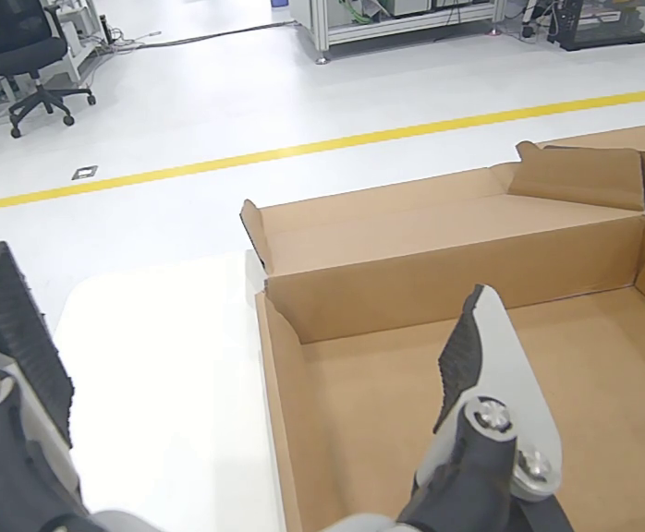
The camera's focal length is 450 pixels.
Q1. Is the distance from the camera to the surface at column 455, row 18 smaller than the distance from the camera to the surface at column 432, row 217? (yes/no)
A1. No

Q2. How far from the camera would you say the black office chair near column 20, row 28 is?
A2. About 242.3 centimeters

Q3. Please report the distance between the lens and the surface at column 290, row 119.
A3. About 235.1 centimeters

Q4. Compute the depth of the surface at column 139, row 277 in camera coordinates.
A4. About 46.0 centimeters

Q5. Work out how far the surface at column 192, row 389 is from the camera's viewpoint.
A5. About 35.3 centimeters

